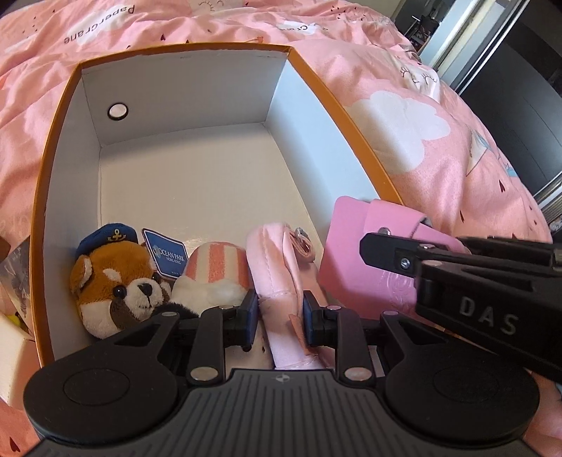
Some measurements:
Any idea how far the spot at pixel (167, 277) is from the striped plush at pixel (214, 271)? A rough figure will do.
Approximately 0.04 m.
So how far away from us is the red panda plush at pixel (116, 281) in this picture? A rough figure will do.
It's roughly 0.12 m from the lens.
Report the depth value at the striped plush at pixel (214, 271). A rough figure will do.
That's 0.15 m.
Range to the pink plush pouch at pixel (285, 292)? A rough figure will do.
It's roughly 0.13 m from the lens.
Depth estimate for the spot at pixel (298, 407), please. A rough figure will do.
Estimated at 0.05 m.
